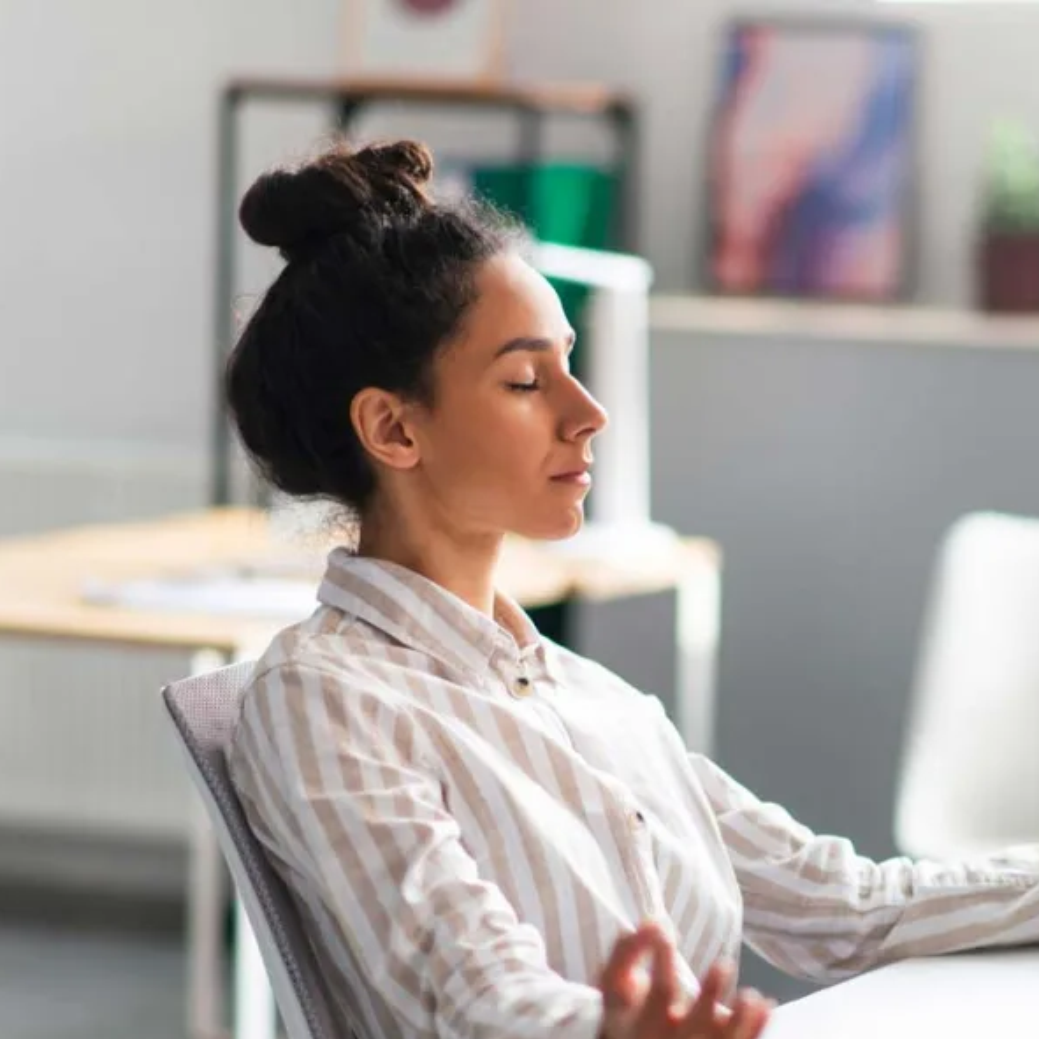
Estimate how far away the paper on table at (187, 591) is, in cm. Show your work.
Opposite edges: (86, 587), (318, 601)
True span ≈ 29.7 cm
Apparent span = √((318 − 86)² + (601 − 587)²) = 232 px
Focal length ≈ 2810 px
Depth = focal length × true span ÷ apparent span = 2810 × 29.7 ÷ 232 = 359.7 cm
